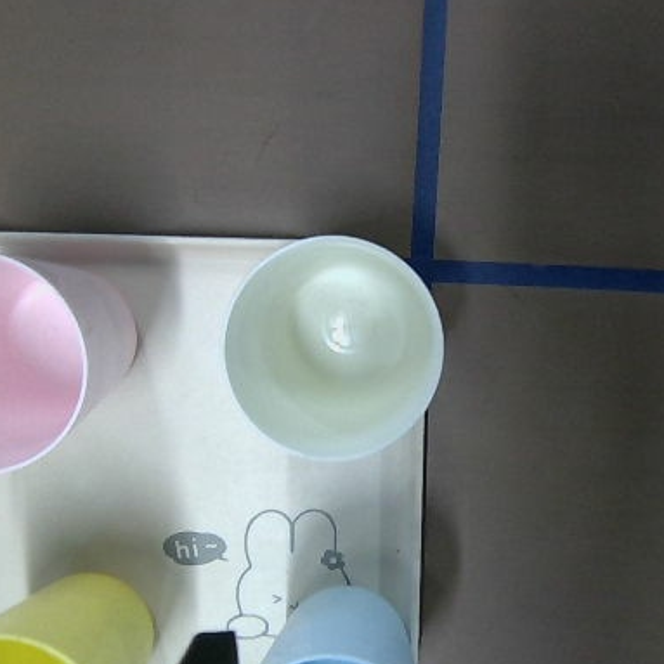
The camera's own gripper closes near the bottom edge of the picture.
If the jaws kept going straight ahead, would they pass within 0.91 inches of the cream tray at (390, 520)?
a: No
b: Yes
a
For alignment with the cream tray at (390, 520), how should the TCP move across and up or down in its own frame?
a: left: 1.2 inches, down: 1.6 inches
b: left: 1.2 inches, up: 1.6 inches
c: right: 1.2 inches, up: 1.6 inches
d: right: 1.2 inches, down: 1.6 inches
a
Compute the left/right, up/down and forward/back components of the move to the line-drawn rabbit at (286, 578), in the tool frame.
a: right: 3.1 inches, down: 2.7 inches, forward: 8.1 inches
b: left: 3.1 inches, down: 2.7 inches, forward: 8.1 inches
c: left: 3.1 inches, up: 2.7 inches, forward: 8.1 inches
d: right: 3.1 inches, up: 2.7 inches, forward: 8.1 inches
b
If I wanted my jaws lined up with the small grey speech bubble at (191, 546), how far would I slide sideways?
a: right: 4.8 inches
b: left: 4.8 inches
b
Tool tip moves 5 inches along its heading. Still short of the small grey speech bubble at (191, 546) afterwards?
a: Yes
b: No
a
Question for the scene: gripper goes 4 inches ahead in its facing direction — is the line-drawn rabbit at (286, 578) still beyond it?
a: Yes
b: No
a
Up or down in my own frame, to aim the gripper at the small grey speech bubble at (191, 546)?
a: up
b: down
b
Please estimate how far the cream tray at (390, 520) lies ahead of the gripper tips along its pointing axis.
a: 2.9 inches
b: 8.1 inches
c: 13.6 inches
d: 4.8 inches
b
